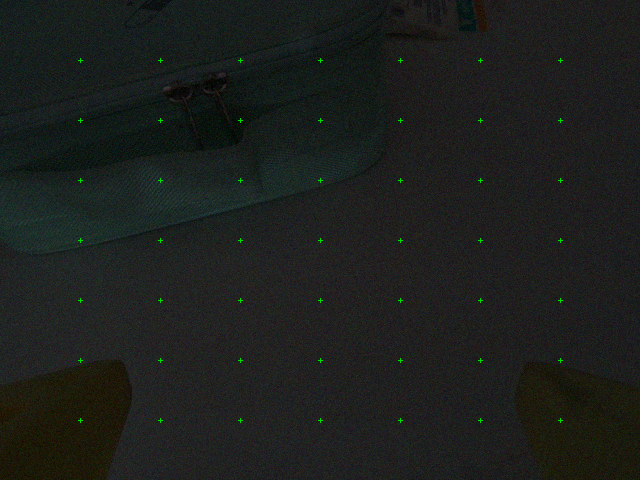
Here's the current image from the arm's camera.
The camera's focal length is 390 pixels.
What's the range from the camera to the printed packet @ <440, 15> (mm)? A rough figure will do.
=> 326 mm.
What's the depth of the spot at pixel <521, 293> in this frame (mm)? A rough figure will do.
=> 169 mm.
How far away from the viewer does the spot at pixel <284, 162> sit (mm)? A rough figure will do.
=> 194 mm.
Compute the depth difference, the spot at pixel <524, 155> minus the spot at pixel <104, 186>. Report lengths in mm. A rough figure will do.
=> 36 mm.
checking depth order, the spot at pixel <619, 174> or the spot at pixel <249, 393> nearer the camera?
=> The spot at pixel <249, 393>.
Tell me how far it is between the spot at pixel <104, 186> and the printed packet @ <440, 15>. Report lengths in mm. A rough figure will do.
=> 296 mm.
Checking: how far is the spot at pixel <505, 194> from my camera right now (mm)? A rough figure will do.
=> 204 mm.
